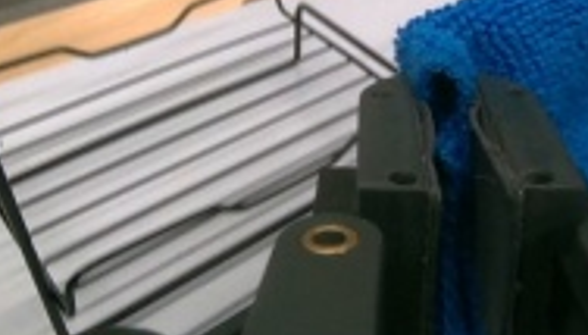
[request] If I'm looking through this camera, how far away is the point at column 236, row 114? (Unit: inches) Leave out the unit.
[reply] 15.9
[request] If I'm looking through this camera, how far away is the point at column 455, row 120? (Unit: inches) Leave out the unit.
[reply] 3.7
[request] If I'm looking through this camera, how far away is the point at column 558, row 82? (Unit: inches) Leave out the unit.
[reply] 4.4
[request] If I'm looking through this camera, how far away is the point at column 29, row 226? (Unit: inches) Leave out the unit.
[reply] 13.5
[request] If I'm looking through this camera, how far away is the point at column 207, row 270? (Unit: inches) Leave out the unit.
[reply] 12.7
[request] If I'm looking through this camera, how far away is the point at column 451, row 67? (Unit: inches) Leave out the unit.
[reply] 3.7
